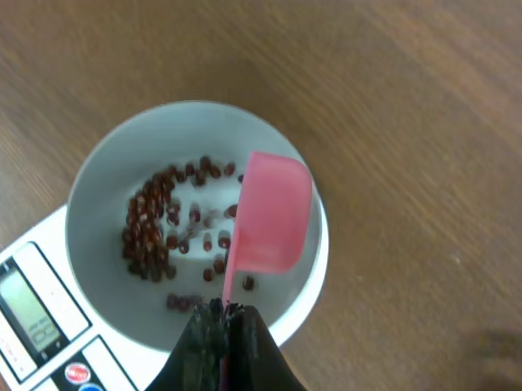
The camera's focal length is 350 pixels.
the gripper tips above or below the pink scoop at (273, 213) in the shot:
below
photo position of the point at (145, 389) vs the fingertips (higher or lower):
lower
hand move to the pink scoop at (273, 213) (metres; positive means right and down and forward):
[0.013, -0.018, 0.030]
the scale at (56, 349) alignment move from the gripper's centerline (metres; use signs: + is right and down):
[-0.107, 0.101]
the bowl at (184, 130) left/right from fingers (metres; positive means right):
-0.027
